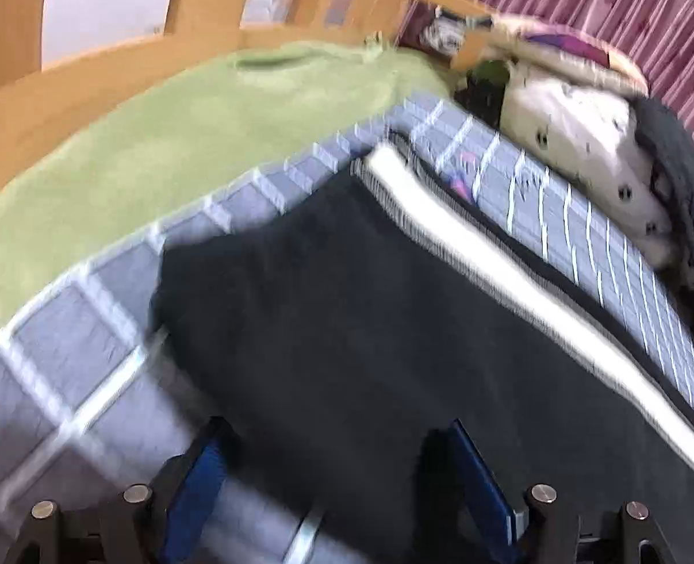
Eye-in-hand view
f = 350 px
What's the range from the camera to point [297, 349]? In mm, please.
approximately 123 millimeters
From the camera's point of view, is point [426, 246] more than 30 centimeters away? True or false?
false
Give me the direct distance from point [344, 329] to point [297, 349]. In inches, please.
approximately 0.9 inches
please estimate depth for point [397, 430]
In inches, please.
approximately 4.5 inches
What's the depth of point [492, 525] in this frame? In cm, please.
approximately 6.6 centimeters
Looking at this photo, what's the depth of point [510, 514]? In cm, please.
approximately 6.1 centimeters
